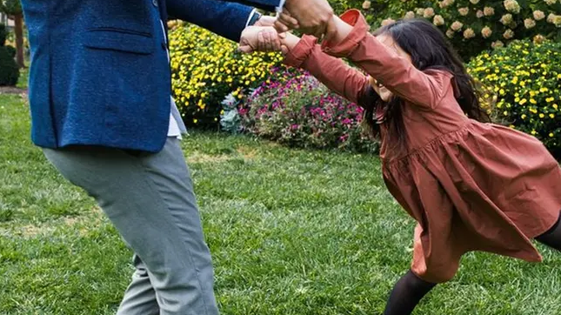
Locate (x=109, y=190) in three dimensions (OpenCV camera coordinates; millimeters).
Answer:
(-437, 83, 1744)

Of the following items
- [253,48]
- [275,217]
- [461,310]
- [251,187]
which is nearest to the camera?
[253,48]

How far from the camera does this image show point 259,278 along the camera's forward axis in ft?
11.4

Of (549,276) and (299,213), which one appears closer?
(549,276)

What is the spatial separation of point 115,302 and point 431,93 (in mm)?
1891

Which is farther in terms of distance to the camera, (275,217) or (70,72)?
(275,217)

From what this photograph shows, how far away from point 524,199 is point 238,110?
6.47 metres

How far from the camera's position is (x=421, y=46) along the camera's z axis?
244 centimetres

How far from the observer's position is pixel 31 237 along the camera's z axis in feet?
14.0

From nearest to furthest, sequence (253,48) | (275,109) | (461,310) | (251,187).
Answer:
(253,48) → (461,310) → (251,187) → (275,109)

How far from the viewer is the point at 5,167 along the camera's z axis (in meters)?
6.43

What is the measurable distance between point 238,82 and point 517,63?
3.47m

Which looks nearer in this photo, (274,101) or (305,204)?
(305,204)

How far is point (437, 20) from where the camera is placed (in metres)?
7.94

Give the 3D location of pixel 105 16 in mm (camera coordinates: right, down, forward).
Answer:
(-416, -335, 1622)

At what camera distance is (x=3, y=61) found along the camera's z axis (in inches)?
612

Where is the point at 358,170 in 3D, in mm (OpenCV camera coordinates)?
(737, 119, 6349)

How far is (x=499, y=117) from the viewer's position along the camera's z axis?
6805 mm

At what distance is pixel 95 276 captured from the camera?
354 centimetres

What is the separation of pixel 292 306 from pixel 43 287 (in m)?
1.28

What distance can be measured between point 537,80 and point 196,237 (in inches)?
226

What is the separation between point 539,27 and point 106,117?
287 inches

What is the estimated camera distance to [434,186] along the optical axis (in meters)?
2.30
